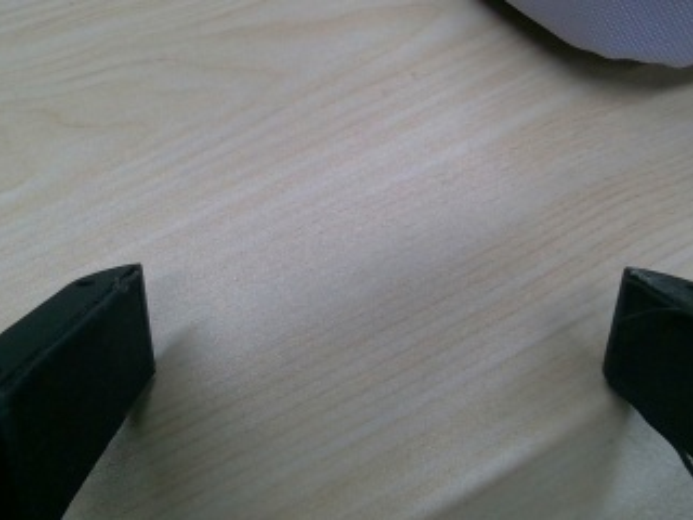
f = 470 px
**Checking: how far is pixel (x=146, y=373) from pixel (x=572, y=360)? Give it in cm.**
Roughly 9.0 centimeters.

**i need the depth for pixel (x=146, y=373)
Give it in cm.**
Roughly 9.2 centimeters.

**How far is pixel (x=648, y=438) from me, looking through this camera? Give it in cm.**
Roughly 9.7 centimeters.

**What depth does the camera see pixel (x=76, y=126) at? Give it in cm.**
Roughly 12.8 centimeters.

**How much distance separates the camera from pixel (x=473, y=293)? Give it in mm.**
Roughly 109 millimeters.

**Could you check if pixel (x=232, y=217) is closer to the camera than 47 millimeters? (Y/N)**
N.

